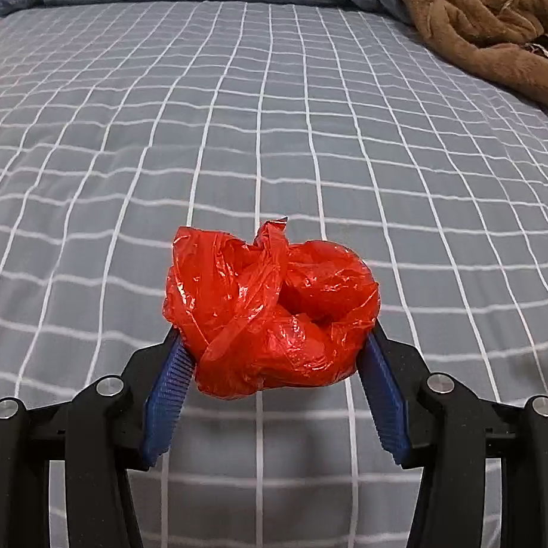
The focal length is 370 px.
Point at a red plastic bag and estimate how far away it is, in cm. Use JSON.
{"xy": [274, 312], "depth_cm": 9.2}
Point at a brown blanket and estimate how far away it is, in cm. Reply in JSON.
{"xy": [483, 0], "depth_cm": 53.8}
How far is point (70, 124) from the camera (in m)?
0.324
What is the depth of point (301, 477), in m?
0.155
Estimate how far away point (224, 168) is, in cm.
29.7
